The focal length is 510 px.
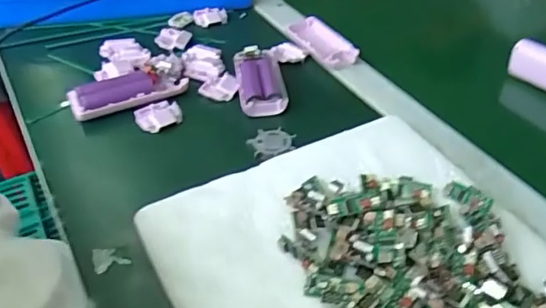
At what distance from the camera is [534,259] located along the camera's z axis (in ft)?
1.117

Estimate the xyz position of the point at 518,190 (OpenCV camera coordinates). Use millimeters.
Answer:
(208, 31, 409)

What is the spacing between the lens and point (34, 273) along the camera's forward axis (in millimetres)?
289

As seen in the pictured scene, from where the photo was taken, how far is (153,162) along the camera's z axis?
1.602 ft

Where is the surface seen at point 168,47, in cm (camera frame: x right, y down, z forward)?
(-11.4, -12.0, 59.8)

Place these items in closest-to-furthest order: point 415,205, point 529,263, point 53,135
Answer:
point 529,263 → point 415,205 → point 53,135

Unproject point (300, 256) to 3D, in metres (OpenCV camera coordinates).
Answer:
(0.020, 0.070, 0.354)

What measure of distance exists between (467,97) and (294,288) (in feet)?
4.917

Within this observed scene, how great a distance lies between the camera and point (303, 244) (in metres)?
0.354

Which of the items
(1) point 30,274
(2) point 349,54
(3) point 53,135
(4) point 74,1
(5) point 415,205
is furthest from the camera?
(4) point 74,1

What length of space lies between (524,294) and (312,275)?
0.457 ft

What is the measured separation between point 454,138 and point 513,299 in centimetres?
19.2

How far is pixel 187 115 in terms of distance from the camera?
1.710ft

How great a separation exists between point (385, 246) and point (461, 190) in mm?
97

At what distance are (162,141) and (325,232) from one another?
0.197 meters

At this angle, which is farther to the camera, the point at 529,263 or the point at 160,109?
the point at 160,109

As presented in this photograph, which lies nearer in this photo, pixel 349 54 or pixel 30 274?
pixel 30 274

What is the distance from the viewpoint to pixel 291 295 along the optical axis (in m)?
0.338

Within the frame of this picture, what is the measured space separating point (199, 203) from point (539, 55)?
0.387 m

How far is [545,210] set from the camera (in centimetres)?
39.2

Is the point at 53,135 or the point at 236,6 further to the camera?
the point at 236,6

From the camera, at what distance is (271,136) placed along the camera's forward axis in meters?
0.479

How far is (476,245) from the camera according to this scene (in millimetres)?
344
